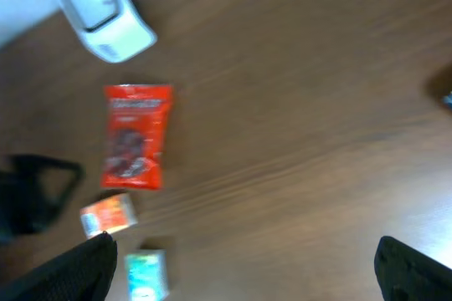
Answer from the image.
[request] What's the distance between the small orange box @ [108, 216] and the orange pack @ [140, 103]?
[reply] 18.8 cm
[request] Figure out the length of the orange pack @ [140, 103].
[reply] 16.0 cm
[request] How wide does the small orange box measure?
[reply] 5.5 cm
[request] Need to know how long the small orange box is before moving on.
[reply] 8.4 cm
